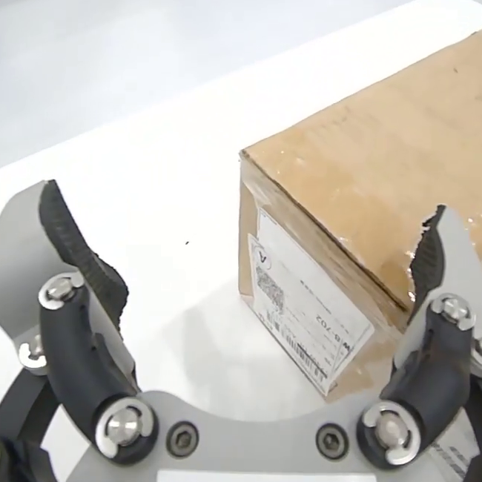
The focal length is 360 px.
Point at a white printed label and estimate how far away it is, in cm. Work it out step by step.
Position in the image: (299, 303)
Endpoints: (249, 251), (349, 361)
Size in the image = √((349 − 249)² + (361 − 251)²) = 149 px
Physical size ≈ 7.9 cm
Distance = focal length × physical size ÷ size in the image = 360 × 7.9 ÷ 149 = 19.1 cm
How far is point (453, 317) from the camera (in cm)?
8.2
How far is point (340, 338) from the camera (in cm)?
16.6
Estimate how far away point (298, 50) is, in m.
0.513
